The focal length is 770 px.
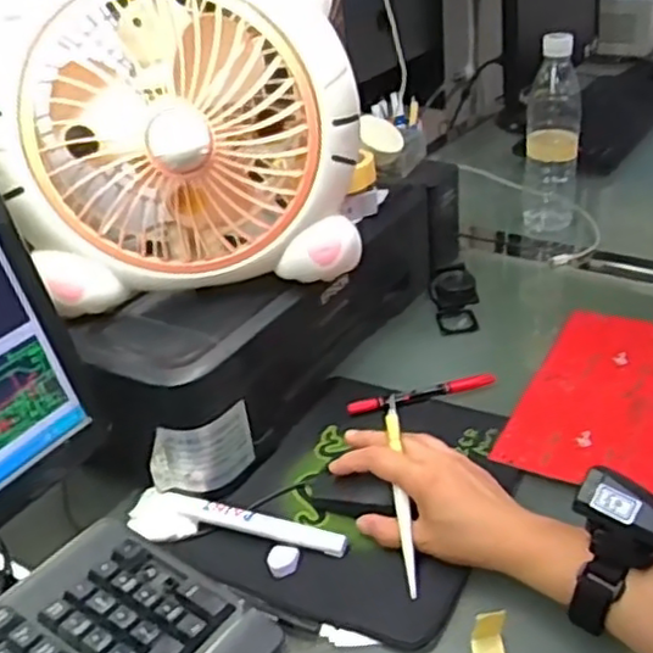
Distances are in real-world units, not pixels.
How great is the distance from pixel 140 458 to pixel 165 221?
0.213 m

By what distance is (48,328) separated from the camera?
1.777 feet

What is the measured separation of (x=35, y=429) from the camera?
21.23 inches

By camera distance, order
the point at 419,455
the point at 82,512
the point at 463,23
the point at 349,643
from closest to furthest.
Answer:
the point at 349,643
the point at 419,455
the point at 82,512
the point at 463,23

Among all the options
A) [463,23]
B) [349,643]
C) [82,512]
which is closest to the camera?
[349,643]

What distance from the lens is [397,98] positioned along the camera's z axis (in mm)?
1044

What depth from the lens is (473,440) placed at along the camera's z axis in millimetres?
640

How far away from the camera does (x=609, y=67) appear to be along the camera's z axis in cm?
145.3

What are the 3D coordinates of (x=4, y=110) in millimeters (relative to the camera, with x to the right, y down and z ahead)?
(-202, -135, 535)

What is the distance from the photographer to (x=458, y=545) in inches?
19.91

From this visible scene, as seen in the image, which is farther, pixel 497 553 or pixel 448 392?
pixel 448 392

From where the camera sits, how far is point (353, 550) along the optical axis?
0.547m

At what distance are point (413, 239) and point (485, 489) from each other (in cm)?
34.5

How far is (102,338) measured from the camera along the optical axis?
59.6 centimetres

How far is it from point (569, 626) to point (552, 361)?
30.5 centimetres

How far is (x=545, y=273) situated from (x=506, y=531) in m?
0.609

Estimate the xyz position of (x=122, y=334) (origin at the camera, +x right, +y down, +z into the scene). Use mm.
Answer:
(-149, 8, 599)

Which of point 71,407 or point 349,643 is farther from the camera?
point 71,407

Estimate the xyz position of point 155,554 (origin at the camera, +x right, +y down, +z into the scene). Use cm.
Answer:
(-11.4, 15.5, 52.6)

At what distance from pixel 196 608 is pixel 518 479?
0.265 m

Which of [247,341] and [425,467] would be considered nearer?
[425,467]

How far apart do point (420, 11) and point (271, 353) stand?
1538 millimetres

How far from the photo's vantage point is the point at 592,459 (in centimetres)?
60.2
